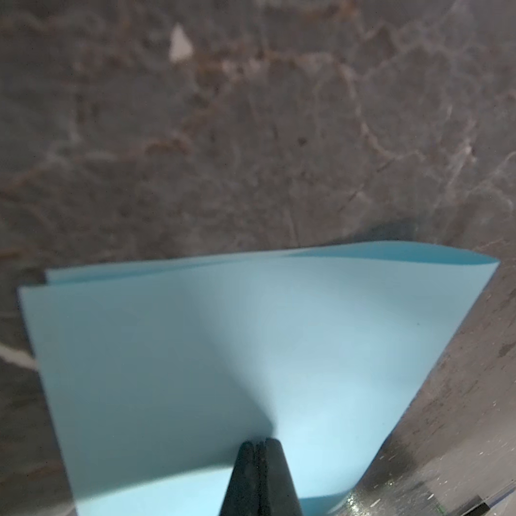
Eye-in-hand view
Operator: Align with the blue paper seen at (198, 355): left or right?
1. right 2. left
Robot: 2
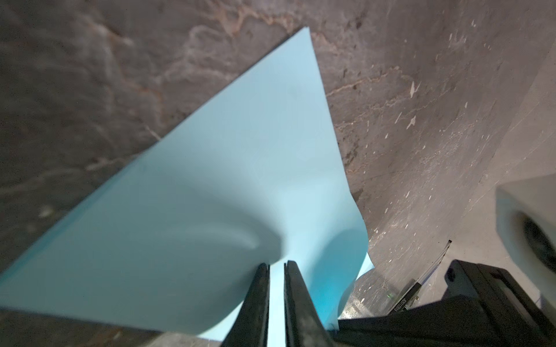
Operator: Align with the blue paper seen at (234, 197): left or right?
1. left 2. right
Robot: 1
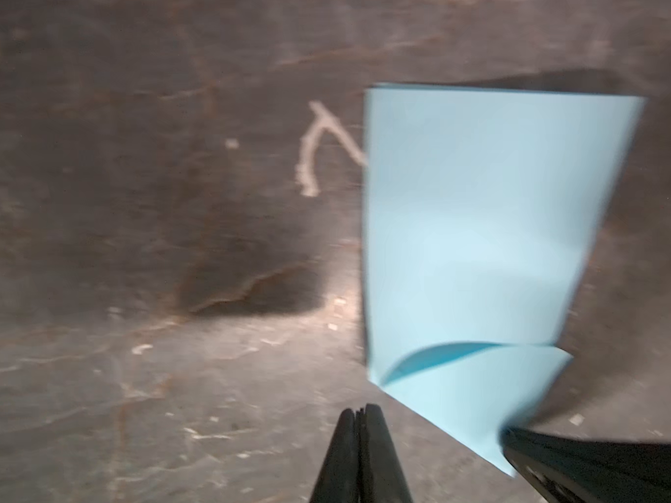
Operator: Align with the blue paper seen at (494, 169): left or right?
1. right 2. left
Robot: 1
